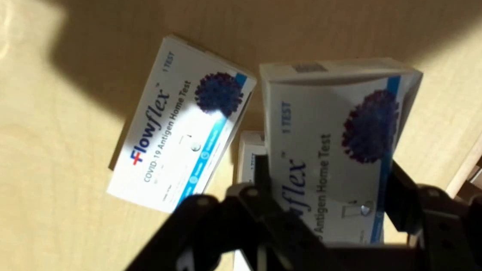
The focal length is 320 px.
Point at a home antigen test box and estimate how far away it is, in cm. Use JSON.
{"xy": [197, 92], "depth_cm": 21.0}
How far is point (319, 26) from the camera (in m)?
0.234
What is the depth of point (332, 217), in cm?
15.8
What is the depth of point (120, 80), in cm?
23.0
